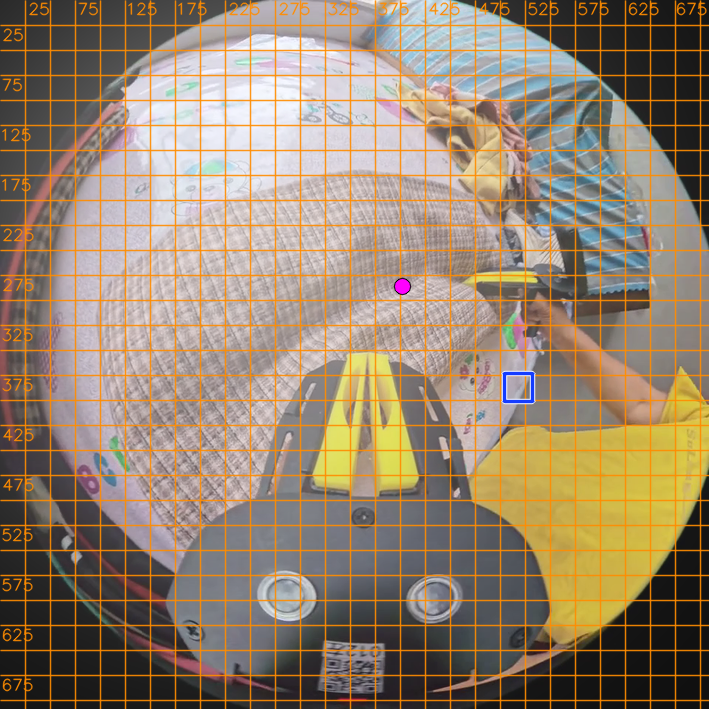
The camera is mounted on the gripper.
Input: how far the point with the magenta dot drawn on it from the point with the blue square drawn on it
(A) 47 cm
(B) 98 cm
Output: (A) 47 cm
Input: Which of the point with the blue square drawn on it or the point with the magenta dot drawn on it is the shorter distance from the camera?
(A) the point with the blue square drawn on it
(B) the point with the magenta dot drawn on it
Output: (B) the point with the magenta dot drawn on it
